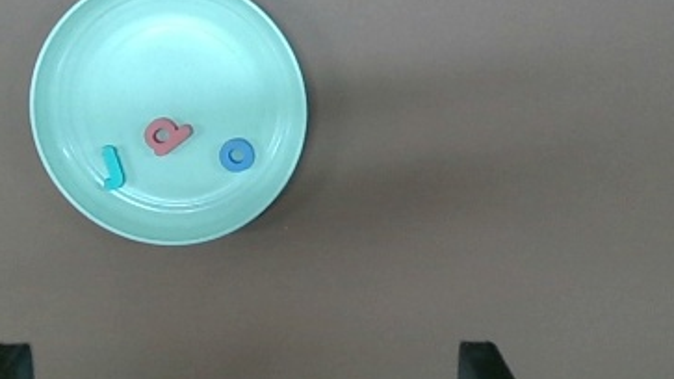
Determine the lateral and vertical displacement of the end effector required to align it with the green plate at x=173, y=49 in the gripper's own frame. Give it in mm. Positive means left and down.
+78, -57
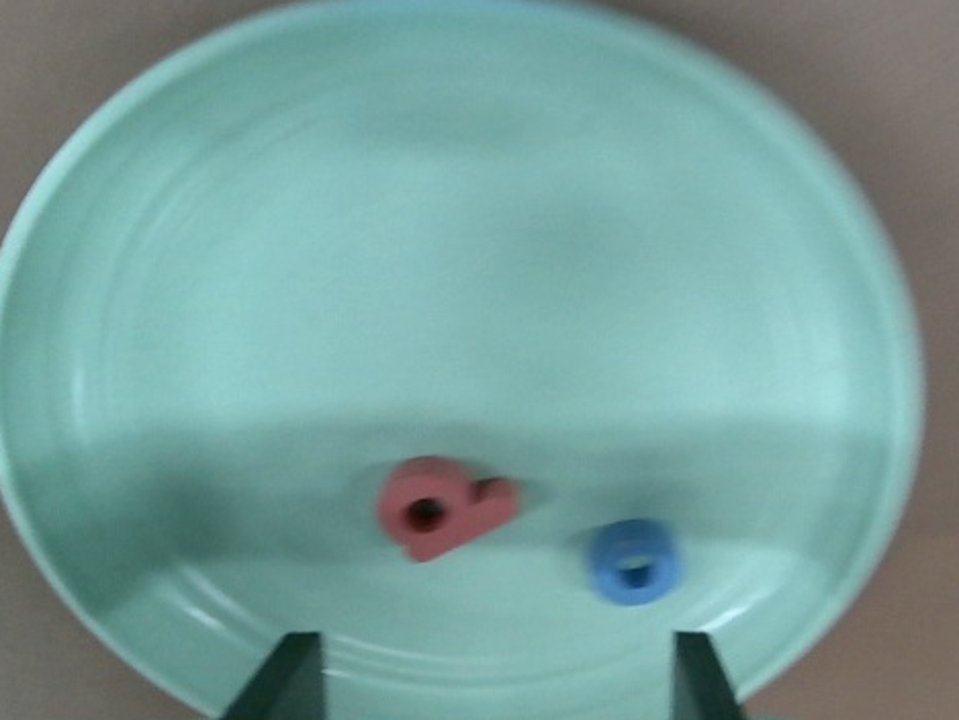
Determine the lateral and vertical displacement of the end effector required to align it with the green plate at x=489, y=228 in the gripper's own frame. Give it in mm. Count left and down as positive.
+2, -91
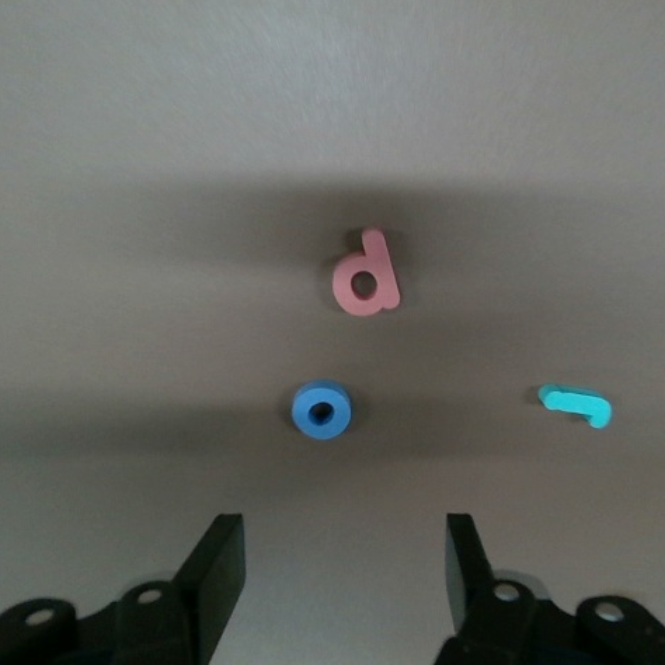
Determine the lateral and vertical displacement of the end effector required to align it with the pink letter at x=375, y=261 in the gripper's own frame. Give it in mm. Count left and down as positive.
-9, -86
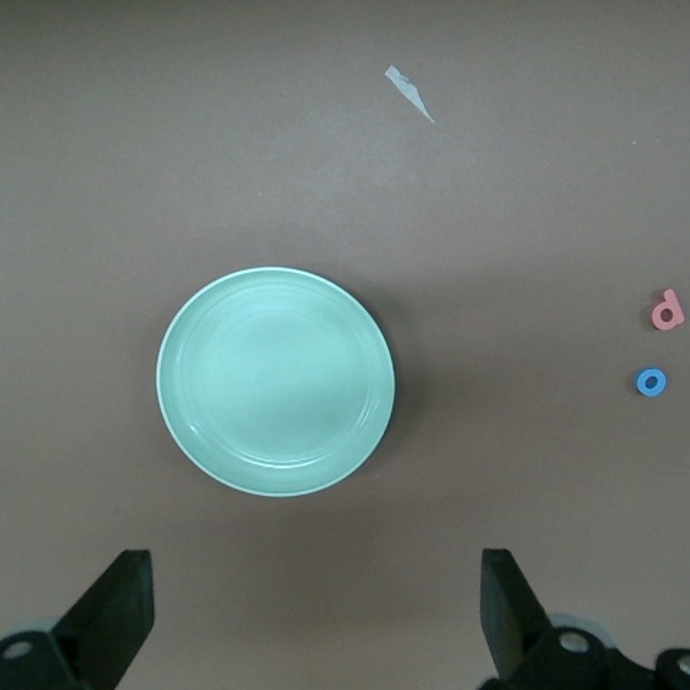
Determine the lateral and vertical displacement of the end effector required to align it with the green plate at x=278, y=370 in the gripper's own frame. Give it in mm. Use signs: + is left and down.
+55, -18
